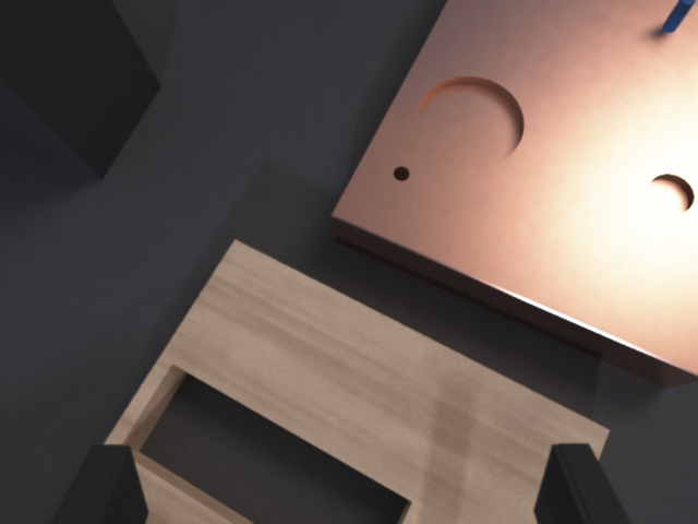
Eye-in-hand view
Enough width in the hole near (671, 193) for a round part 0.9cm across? yes
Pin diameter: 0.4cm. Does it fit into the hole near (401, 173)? yes
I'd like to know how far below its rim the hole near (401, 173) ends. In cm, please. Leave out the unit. 0.6
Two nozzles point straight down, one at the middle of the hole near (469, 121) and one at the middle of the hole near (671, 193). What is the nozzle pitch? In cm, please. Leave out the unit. 6.9
